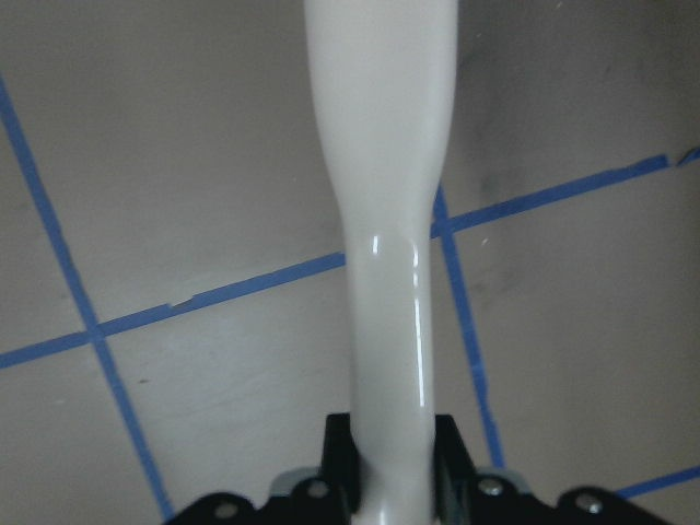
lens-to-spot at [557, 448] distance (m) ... 0.378
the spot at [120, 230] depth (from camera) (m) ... 0.327
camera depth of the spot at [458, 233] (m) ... 0.339
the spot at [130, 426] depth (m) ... 0.358
